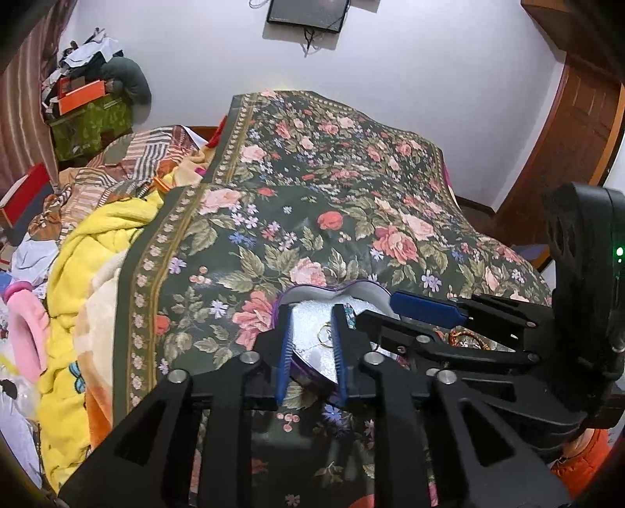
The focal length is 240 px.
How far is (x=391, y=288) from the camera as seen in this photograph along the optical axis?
227 millimetres

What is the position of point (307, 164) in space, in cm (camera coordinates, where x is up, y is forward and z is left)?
(19.9, 52.3, 1.5)

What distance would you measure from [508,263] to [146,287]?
462 mm

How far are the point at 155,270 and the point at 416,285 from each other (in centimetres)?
25.2

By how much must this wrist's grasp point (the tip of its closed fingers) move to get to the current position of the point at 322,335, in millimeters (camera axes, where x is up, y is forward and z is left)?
(-24, 34, -6)

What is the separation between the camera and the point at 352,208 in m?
0.276

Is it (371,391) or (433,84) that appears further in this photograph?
(433,84)

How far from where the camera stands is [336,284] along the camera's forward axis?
0.223 metres

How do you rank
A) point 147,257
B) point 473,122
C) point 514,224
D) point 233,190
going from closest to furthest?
1. point 147,257
2. point 233,190
3. point 473,122
4. point 514,224

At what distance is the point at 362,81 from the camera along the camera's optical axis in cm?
113.1

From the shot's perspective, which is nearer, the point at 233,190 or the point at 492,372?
the point at 492,372

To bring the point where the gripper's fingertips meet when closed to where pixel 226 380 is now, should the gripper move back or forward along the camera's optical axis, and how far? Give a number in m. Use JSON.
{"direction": "back", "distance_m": 0.065}

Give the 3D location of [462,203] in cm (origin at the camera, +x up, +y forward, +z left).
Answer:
(43.7, 183.3, -133.0)

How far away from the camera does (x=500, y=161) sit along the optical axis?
4.920 feet

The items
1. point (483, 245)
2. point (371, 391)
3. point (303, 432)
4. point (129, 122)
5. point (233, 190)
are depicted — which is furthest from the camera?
point (129, 122)

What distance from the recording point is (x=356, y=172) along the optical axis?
0.476m

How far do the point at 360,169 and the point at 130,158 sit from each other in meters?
0.788

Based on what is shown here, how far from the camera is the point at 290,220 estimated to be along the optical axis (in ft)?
0.844

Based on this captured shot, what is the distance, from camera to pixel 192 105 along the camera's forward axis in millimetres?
1126

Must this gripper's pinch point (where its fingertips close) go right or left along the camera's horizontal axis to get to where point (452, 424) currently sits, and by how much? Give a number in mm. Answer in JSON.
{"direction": "right", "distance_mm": 38}

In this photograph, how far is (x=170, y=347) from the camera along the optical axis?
0.145 m

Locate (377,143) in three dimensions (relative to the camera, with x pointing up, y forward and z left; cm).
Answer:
(31.6, 63.6, -18.6)

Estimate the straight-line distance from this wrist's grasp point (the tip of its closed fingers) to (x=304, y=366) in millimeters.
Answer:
37

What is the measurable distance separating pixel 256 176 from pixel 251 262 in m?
0.265

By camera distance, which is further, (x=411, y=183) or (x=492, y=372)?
(x=411, y=183)

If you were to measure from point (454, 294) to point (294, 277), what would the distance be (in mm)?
183

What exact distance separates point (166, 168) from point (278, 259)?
0.678 meters
